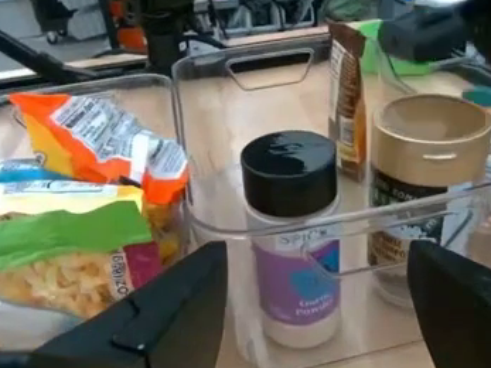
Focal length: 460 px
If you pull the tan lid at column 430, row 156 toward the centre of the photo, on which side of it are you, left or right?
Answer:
left
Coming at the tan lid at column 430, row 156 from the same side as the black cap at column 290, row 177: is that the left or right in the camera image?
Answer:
left
